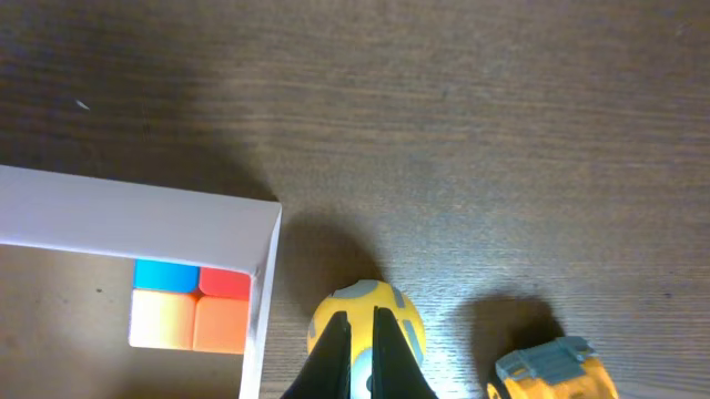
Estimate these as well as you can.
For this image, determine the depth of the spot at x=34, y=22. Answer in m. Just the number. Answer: 0.168
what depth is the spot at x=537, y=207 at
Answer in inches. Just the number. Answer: 8.5
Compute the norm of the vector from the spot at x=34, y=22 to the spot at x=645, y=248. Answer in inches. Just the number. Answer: 14.3
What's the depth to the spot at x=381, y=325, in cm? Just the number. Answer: 8.3
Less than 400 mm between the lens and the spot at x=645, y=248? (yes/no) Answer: yes
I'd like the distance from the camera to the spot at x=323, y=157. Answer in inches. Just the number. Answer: 7.7
